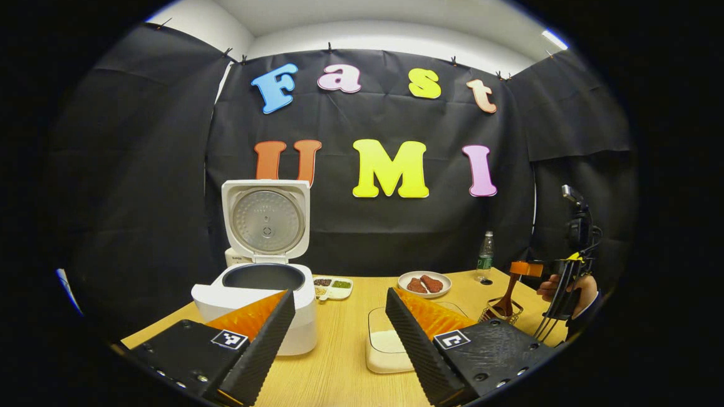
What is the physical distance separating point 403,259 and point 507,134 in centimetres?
108.2

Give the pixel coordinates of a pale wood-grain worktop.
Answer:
(339, 364)

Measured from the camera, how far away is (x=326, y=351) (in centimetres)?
31.8

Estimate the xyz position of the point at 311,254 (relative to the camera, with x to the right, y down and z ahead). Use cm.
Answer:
(-23.4, 27.3, 88.9)

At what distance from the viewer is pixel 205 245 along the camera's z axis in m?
0.735

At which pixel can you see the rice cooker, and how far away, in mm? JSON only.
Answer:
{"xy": [260, 292], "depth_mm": 283}

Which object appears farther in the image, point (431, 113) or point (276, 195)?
point (431, 113)

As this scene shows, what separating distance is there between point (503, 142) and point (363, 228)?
1042 millimetres

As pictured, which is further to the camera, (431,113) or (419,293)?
(431,113)

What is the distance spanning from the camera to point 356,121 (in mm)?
919

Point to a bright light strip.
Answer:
(553, 39)

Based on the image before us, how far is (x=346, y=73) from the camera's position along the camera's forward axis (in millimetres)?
899

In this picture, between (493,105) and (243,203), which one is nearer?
(243,203)

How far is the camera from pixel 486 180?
0.945 meters

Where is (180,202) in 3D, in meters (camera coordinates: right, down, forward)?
(-0.800, -0.005, 0.615)

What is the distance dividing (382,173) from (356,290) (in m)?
0.598

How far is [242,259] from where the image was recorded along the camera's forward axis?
1.686 feet

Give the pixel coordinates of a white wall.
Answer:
(379, 42)

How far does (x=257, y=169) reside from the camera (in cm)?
86.4

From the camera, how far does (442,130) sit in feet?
3.135

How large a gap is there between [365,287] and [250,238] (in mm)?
455
